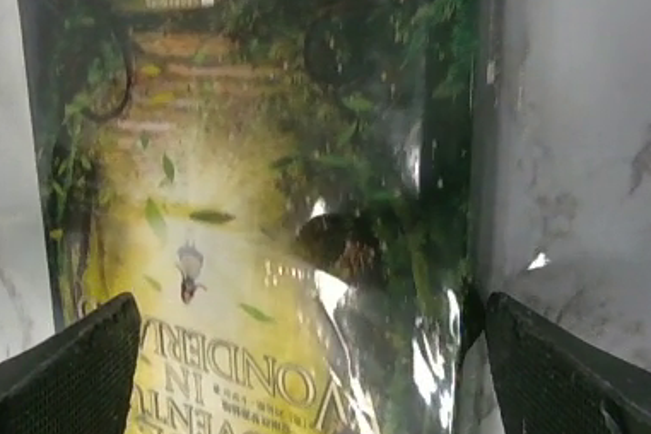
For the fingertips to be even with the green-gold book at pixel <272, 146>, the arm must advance 0.03 m.
